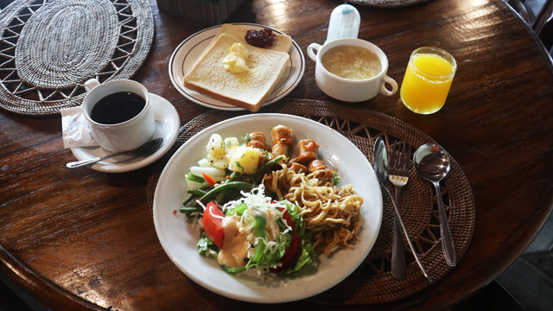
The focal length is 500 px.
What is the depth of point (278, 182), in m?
0.567
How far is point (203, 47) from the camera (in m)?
0.763
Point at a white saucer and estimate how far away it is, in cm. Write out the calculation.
Pixel: (202, 43)
Endpoints: (169, 64), (304, 71)
Span in pixels = √((304 − 169)² + (71 − 64)²) = 135 px
Real span ≈ 19.6 cm
Distance from the camera = focal length × real span ÷ span in pixels = 500 × 19.6 ÷ 135 = 72.6 cm
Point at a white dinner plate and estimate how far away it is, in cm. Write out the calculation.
Pixel: (248, 280)
Endpoints: (156, 226), (381, 199)
Span in pixels = √((381 − 156)² + (226 − 199)²) = 227 px
Real span ≈ 23.8 cm
Distance from the camera = focal length × real span ÷ span in pixels = 500 × 23.8 ÷ 227 = 52.4 cm
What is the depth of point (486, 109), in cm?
67.6
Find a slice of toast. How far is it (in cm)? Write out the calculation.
Pixel: (237, 83)
Endpoints: (184, 77), (282, 73)
Span in pixels = √((282 − 184)² + (77 − 73)²) = 98 px
Real span ≈ 13.7 cm
Distance from the camera = focal length × real span ÷ span in pixels = 500 × 13.7 ÷ 98 = 69.9 cm
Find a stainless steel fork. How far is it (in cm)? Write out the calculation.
Pixel: (398, 183)
Endpoints: (398, 278), (400, 142)
Span in pixels = √((400 − 398)² + (278 − 142)²) = 136 px
Real span ≈ 16.0 cm
Distance from the camera = focal length × real span ÷ span in pixels = 500 × 16.0 ÷ 136 = 58.8 cm
